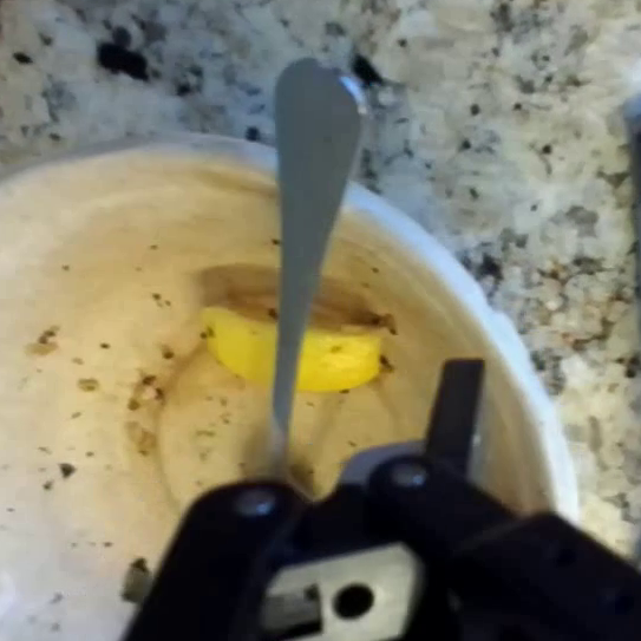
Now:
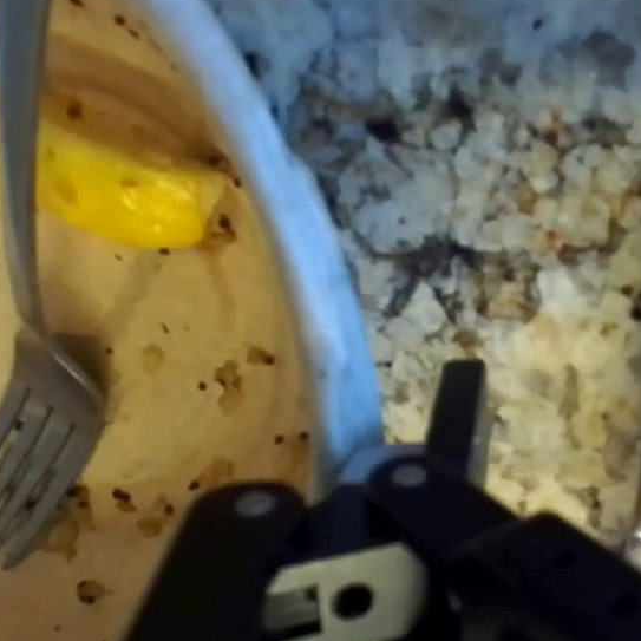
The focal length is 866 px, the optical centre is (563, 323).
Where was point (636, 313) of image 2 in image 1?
[629, 373]
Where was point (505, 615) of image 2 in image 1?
on the gripper
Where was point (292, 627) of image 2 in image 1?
on the gripper
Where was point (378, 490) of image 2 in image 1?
on the gripper
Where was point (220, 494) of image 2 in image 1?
on the gripper
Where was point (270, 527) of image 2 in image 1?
on the gripper
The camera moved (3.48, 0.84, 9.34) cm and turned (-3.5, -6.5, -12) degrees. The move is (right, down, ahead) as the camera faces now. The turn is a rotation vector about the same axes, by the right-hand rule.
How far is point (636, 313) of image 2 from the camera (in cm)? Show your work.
Match in image 1: (629, 373)
Lens distortion: small
Without the rotation = (629, 373) rotated by (3.5, 6.5, 12) degrees = (722, 344)
Parallax in x = 722 - 636 = 86 px
Pixels from centre = 722 - 563 = 159 px
Depth = (focal length * move right - pixels from centre * move ahead) / parallax = (866 * 3.48 - 159 * 9.34) / 86 = (3013.68 - 1485.06) / 86 = 1528.62 / 86 = 17.8 cm
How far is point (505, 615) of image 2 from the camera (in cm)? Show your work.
Match in image 1: it moves with the camera, so can't triangulate
Estimated depth: about 9.0 cm
